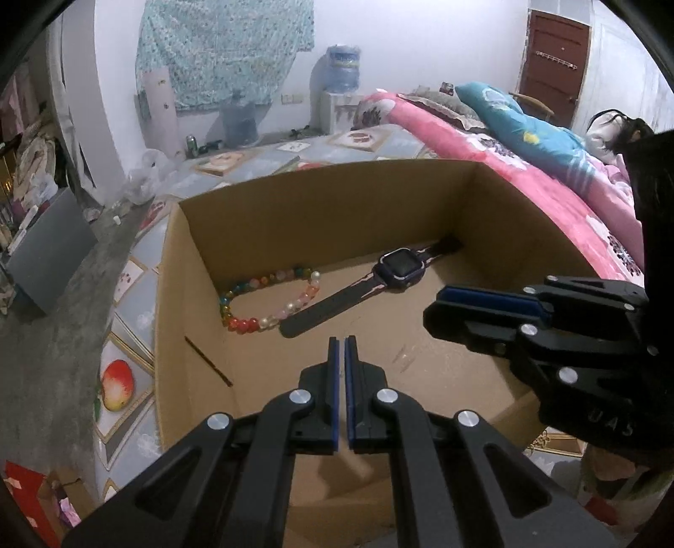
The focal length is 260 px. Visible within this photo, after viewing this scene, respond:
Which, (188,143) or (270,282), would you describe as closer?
(270,282)

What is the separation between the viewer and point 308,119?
5.926 feet

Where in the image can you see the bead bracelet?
(270, 302)

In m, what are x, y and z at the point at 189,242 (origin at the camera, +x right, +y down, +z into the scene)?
(-0.115, -0.033, 0.176)

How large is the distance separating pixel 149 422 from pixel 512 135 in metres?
0.92

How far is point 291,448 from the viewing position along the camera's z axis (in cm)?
6.4

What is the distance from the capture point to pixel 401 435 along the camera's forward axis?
0.198 ft

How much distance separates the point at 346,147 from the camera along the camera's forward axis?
1.584 ft

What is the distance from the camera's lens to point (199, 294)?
0.574 ft

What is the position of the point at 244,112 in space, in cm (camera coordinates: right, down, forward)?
(-69.0, -127.0, 152.1)

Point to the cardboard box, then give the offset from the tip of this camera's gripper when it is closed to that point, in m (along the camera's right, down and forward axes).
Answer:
(261,219), offset (-0.063, -0.089, 0.076)

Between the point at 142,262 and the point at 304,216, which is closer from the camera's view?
the point at 304,216

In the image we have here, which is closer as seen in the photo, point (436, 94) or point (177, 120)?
point (436, 94)

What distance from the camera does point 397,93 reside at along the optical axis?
0.70 metres

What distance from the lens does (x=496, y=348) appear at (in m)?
0.08

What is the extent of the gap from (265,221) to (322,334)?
4.30 inches

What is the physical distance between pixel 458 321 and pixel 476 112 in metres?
0.83

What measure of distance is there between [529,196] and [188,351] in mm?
516

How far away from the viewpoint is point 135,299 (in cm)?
23.4
